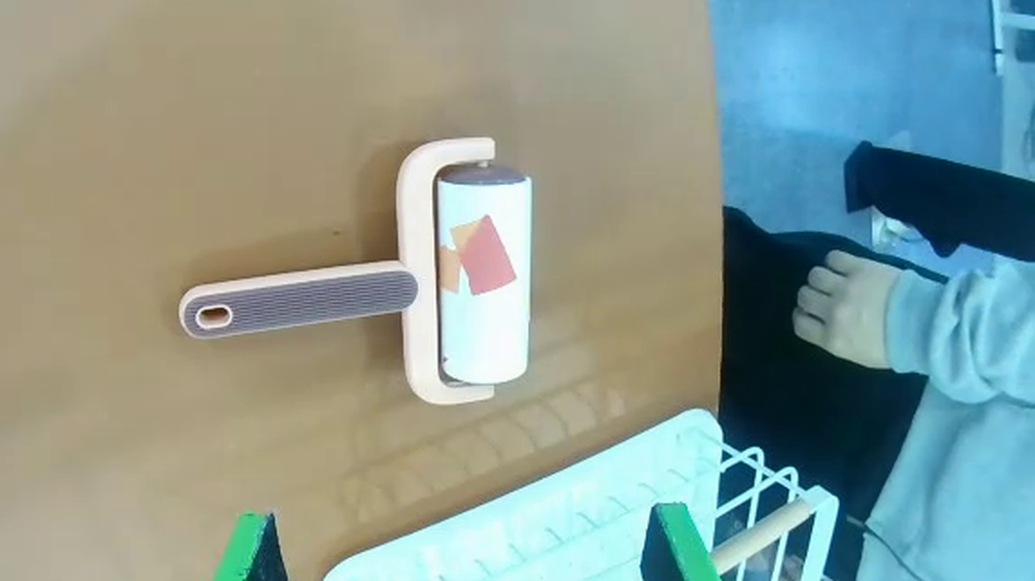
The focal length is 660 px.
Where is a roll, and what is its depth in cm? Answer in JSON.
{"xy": [482, 198], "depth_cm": 28.2}
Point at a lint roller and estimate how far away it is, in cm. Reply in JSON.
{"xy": [458, 279], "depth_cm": 30.1}
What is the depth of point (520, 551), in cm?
43.5
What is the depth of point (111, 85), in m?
0.245
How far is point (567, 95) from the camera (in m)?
0.335
